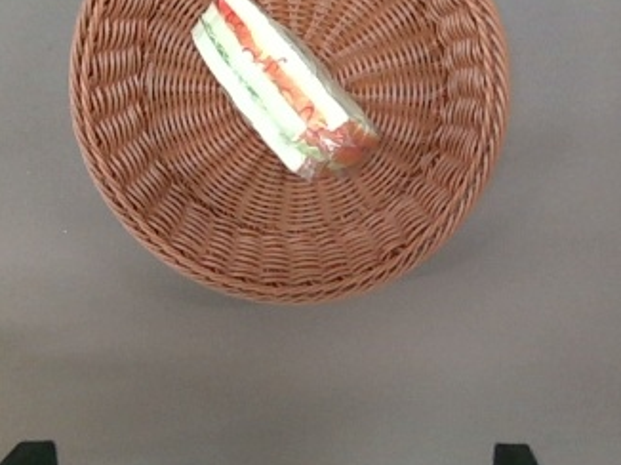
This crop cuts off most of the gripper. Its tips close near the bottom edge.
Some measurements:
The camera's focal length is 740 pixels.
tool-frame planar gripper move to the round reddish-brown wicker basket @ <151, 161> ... 122 mm left, 30 mm up
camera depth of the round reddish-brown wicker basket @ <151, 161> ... 544 mm
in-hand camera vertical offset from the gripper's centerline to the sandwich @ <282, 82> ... 85 mm up
